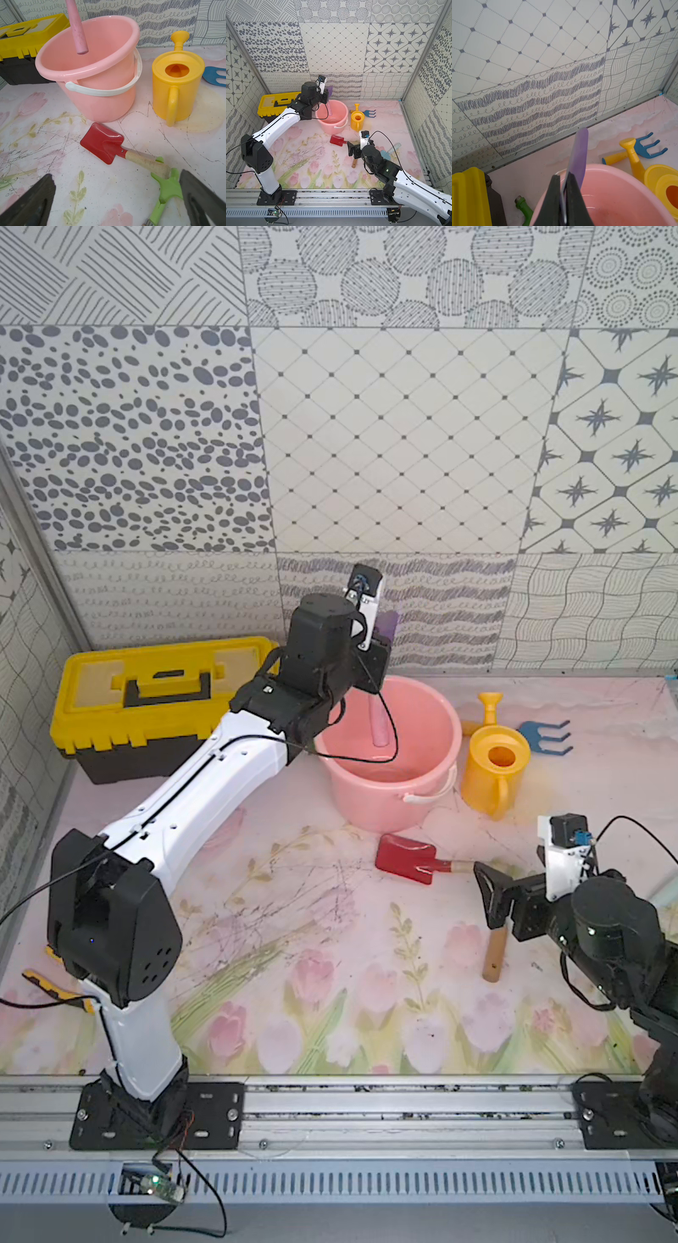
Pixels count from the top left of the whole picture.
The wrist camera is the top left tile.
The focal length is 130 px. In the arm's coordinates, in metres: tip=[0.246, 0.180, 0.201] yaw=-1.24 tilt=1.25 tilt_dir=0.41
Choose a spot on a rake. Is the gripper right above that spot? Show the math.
Rake: at (168, 185)
Spot straight below the gripper: (139, 217)
Error right in the picture ≈ 0.056 m
Error up in the picture ≈ 0.041 m
Picture right, in the arm's axes = (cos(yaw), sin(yaw)) = (cos(-1.24), sin(-1.24)) = (0.325, -0.946)
Picture up, in the arm's axes = (-sin(yaw), cos(yaw)) = (0.946, 0.325)
Move = error right · picture right + error up · picture up = 0.056 · (0.325, -0.946) + 0.041 · (0.946, 0.325) = (0.057, -0.040) m
Target = tip + move = (0.246, 0.180) + (0.057, -0.040) = (0.303, 0.140) m
Distance to move = √(0.057² + (-0.040)²) = 0.070 m
Lined up (within 0.02 m)? 0.070 ≥ 0.02, so no
